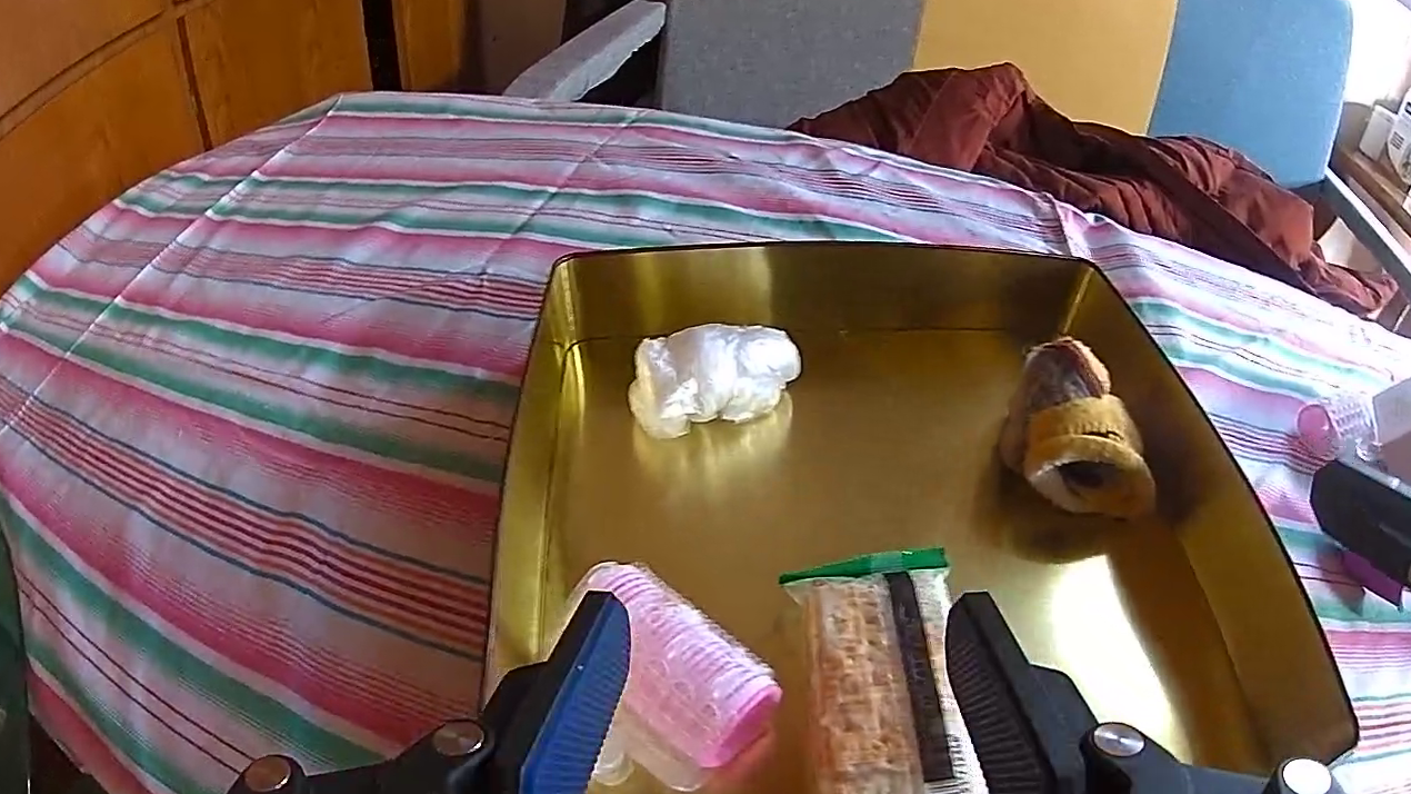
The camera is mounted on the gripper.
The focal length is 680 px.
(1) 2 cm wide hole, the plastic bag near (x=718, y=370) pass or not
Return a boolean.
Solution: False
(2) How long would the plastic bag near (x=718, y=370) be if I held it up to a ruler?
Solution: 7 cm
